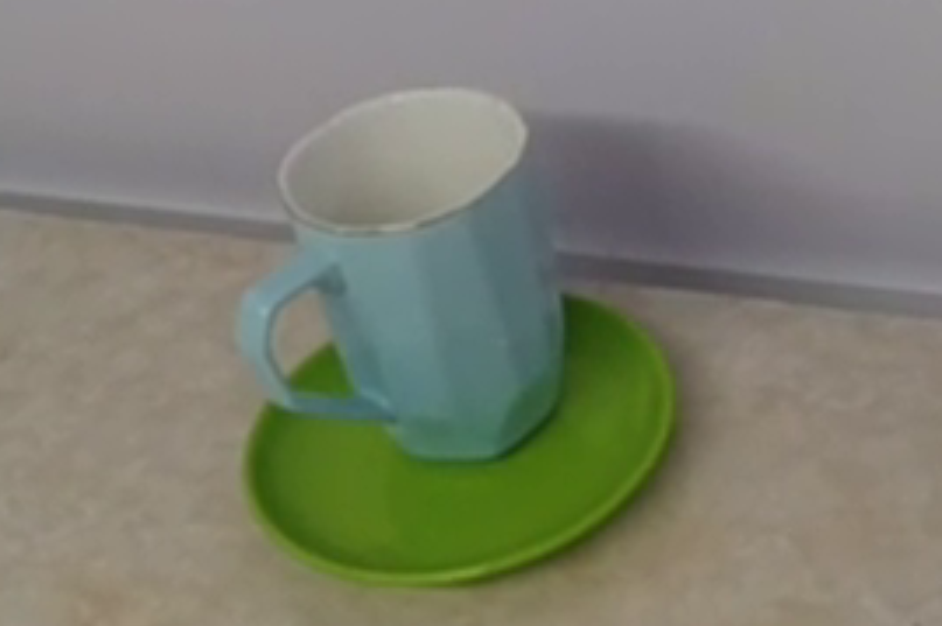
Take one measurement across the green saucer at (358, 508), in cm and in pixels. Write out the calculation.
Actual span ≈ 14.5 cm
Edge pixels: (270, 534), (671, 386)
Apparent span = √((671 − 270)² + (534 − 386)²) = 427 px
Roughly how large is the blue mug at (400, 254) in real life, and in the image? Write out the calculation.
Actual span ≈ 12.0 cm
Edge pixels: (400, 92), (400, 445)
Apparent span = 445 − 92 = 353 px
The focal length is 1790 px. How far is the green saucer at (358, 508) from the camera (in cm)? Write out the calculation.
Depth = focal length × actual span / apparent span = 1790 × 14.5 / 427 = 60.8 cm
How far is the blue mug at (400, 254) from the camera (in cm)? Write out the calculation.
Depth = focal length × actual span / apparent span = 1790 × 12.0 / 353 = 60.8 cm
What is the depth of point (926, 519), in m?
0.563
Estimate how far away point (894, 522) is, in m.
0.564
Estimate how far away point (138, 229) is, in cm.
78.5
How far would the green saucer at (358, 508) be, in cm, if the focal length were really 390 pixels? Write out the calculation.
Depth = focal length × actual span / apparent span = 390 × 14.5 / 427 = 13.2 cm
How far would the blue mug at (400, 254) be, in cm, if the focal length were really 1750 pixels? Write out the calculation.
Depth = focal length × actual span / apparent span = 1750 × 12.0 / 353 = 59.5 cm
